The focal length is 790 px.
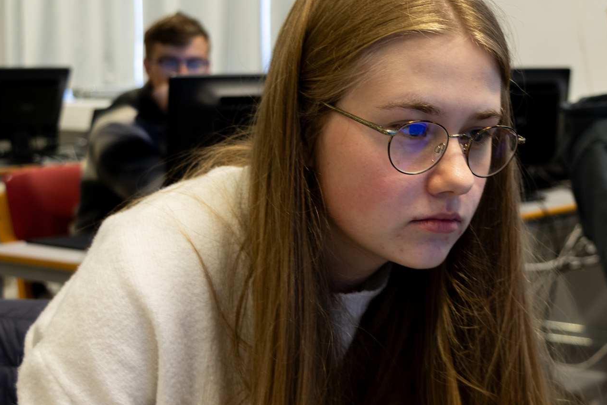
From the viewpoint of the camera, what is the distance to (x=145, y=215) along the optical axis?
0.85m

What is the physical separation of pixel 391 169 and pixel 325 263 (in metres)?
0.16

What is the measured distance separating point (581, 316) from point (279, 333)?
323cm

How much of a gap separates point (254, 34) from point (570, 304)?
101 inches

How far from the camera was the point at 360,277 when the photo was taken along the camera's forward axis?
96 cm

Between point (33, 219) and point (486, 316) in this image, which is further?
point (33, 219)

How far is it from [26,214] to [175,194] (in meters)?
1.99

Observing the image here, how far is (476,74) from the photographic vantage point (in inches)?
31.1

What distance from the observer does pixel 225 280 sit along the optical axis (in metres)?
0.85

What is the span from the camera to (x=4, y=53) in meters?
6.35

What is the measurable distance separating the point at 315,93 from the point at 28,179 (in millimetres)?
2130

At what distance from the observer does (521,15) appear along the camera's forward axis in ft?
12.1

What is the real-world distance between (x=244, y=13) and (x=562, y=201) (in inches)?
104

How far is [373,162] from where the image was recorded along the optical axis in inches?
30.9

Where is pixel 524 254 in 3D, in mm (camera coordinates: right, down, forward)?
(275, 64, 972)

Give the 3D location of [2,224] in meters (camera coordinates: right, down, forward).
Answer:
(-1.04, 0.07, 2.84)

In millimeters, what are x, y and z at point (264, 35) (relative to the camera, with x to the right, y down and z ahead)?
(-241, -1036, 4874)

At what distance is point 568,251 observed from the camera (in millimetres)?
3353

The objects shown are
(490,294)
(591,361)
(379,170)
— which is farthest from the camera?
(591,361)

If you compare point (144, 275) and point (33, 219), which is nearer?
point (144, 275)

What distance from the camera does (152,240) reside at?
0.82 meters

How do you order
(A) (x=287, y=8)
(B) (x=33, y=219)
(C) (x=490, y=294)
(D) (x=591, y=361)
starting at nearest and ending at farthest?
(C) (x=490, y=294)
(B) (x=33, y=219)
(D) (x=591, y=361)
(A) (x=287, y=8)

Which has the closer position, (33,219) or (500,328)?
(500,328)
